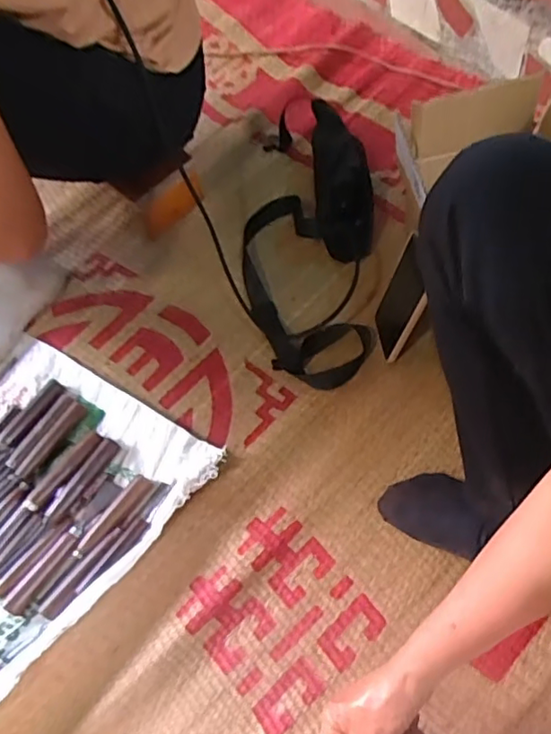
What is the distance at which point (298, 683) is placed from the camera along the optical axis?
0.585m

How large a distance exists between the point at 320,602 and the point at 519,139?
47.8cm

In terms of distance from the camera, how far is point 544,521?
35.9 cm

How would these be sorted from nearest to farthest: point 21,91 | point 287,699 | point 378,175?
point 287,699
point 21,91
point 378,175

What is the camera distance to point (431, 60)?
95.2 cm

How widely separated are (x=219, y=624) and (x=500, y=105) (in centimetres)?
62.5

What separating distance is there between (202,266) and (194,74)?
0.756ft

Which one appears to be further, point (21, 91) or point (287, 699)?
point (21, 91)

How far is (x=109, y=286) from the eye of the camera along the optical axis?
880 mm

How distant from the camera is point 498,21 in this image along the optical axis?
34.24 inches

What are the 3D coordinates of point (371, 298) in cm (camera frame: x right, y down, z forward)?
(13.3, -8.1, 77.7)

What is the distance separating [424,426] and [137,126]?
1.547 ft

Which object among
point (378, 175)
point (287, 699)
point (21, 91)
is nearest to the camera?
point (287, 699)

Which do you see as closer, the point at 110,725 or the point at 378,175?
the point at 110,725

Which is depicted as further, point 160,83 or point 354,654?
point 160,83

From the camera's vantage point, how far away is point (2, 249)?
2.078ft

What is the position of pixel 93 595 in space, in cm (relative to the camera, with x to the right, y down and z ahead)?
(-18.3, 24.7, 63.0)

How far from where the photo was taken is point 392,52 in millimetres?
969

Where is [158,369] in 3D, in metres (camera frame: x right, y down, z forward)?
(-0.139, 0.014, 0.800)

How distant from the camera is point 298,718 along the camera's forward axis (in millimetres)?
567

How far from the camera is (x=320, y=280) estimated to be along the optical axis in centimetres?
82.6

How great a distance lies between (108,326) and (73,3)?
1.184ft
